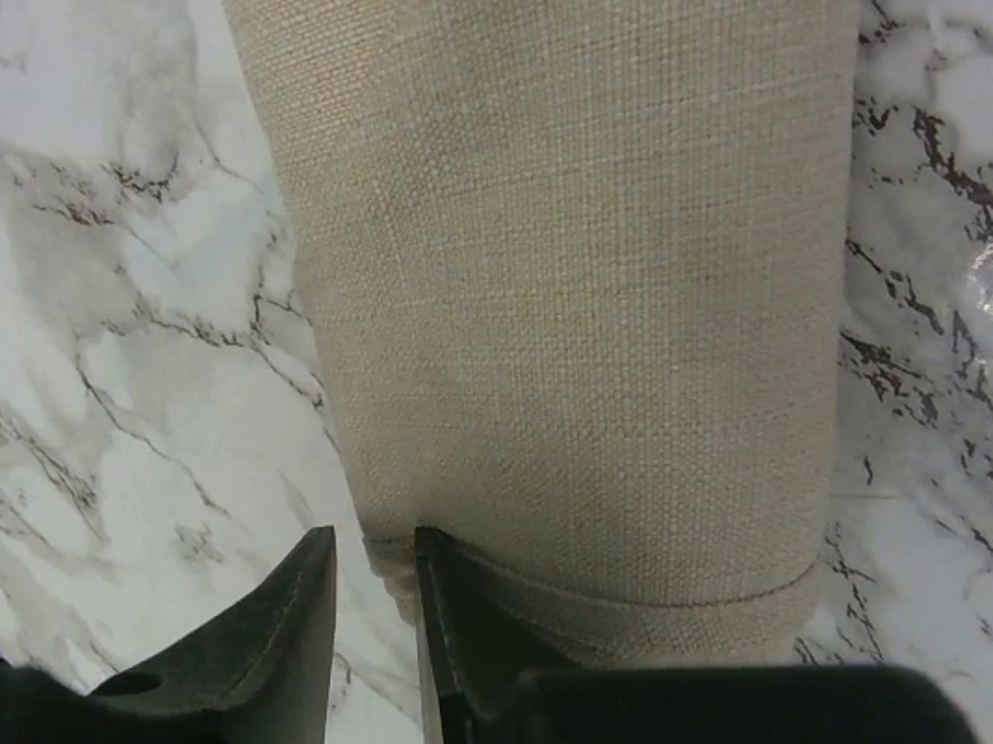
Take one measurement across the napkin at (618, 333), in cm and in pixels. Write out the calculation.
Actual size ≈ 8.2 cm
Opposite edges: (318, 333), (838, 333)
Size in the image = 838 − 318 = 520 px
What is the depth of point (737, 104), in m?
0.083
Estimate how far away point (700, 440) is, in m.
0.100
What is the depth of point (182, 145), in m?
0.146
